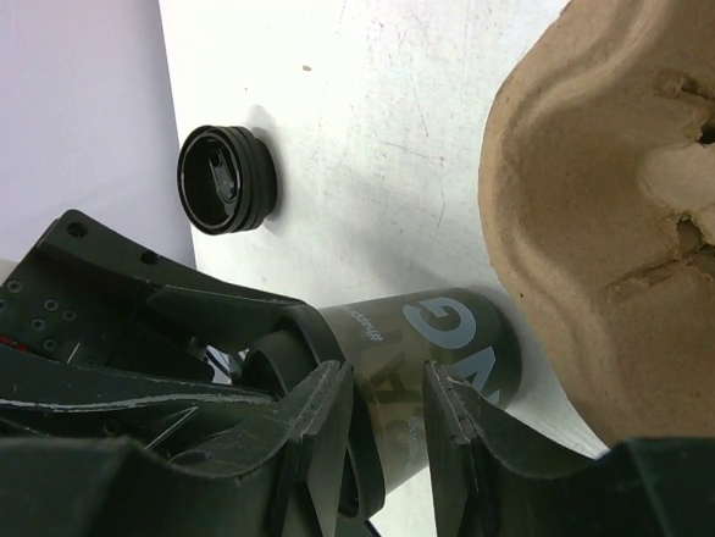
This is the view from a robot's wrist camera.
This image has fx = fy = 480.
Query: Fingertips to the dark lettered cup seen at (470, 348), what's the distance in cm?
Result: 6.1
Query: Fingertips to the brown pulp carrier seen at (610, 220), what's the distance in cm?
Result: 7.5
